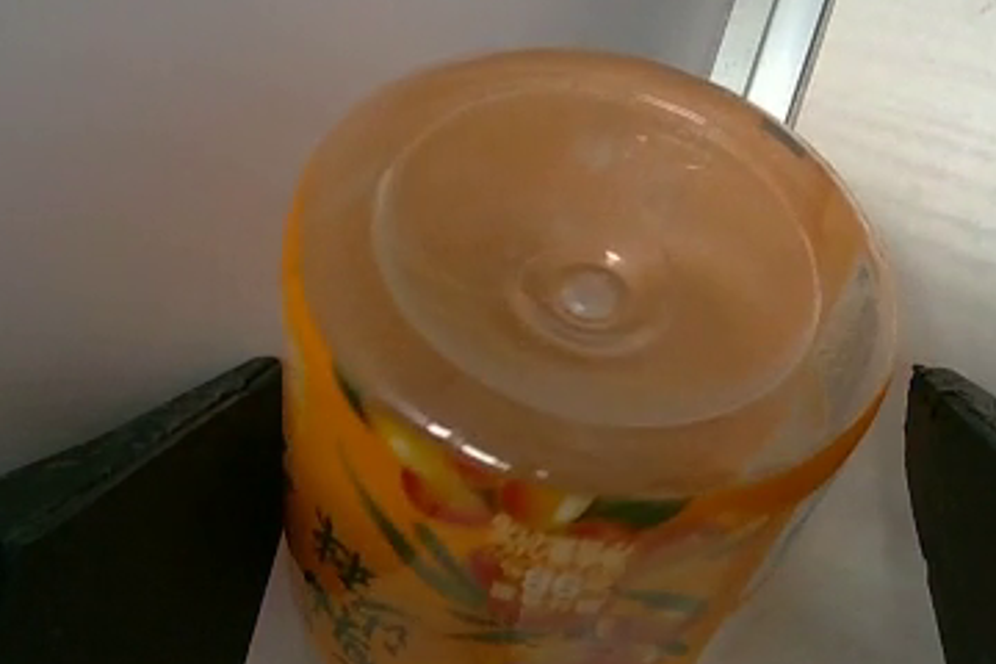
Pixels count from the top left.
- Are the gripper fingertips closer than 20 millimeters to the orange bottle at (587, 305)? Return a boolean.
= False
